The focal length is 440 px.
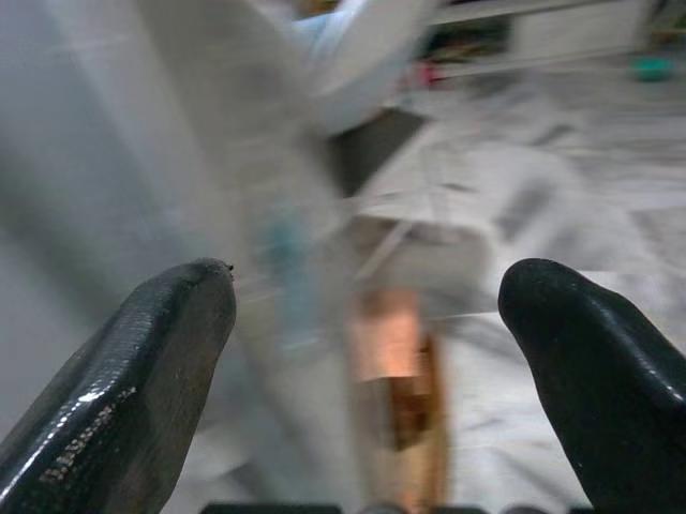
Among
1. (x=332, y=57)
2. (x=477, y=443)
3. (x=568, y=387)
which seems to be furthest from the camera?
(x=477, y=443)

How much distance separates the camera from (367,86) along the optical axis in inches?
34.23

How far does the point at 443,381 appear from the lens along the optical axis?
89.1 cm

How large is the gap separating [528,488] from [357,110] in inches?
30.66

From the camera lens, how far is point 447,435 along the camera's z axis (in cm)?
84.6

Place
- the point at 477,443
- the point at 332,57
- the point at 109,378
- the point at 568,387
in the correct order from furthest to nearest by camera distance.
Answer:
the point at 477,443 > the point at 332,57 > the point at 568,387 > the point at 109,378

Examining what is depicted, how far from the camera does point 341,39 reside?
660 mm

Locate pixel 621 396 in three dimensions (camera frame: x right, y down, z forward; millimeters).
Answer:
(42, 21, 66)

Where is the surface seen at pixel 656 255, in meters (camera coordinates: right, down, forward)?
(0.774, -0.001, 1.087)

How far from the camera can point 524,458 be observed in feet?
2.616

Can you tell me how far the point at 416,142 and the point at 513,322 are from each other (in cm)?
89.4

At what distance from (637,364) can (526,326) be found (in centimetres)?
3.1

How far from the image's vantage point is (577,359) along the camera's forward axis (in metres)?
0.077

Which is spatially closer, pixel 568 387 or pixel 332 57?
pixel 568 387

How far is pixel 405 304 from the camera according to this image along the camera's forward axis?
2.809 feet

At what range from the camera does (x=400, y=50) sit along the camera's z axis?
0.896 m

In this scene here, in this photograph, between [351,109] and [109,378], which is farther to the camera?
[351,109]

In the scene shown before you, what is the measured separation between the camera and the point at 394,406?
811 mm

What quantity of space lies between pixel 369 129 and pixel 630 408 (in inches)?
37.50

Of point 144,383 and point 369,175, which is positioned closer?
point 144,383

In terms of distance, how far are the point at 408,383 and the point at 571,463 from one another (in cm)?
71.1

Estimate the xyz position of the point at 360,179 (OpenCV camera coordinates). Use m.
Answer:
(0.030, -0.148, 0.852)

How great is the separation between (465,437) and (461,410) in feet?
0.172
